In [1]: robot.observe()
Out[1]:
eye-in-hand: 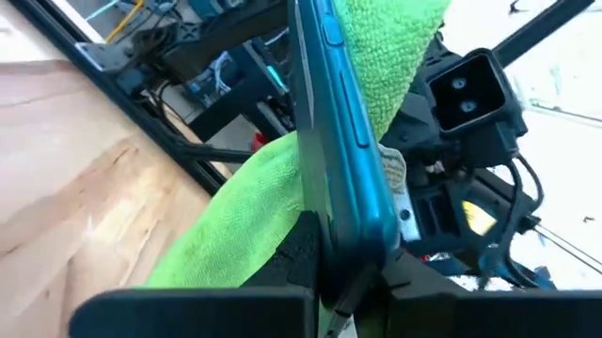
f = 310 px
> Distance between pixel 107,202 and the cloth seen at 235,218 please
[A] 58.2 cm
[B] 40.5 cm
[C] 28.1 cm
C
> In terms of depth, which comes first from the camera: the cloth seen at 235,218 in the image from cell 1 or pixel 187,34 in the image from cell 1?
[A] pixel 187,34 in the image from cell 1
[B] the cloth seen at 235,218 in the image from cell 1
B
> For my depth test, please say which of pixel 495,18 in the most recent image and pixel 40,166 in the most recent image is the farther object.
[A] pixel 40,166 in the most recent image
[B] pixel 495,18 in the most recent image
B
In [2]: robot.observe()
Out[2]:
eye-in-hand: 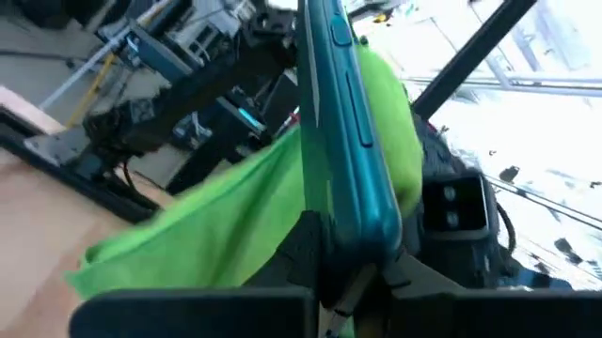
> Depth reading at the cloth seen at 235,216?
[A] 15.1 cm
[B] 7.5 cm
A
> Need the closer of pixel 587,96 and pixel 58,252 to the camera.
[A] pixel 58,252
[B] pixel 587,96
A
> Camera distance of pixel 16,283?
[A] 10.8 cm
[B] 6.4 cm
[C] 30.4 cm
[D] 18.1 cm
C
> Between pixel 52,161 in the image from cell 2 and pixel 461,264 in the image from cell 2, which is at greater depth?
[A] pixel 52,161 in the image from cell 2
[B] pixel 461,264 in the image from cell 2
A
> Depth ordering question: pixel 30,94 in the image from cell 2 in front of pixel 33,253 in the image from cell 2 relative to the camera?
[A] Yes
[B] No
B
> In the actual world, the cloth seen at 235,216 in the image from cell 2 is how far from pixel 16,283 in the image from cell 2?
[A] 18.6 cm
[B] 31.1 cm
B
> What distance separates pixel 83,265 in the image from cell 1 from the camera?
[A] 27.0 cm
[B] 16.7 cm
A
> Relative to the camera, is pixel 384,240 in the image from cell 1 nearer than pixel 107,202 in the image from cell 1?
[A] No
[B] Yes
B
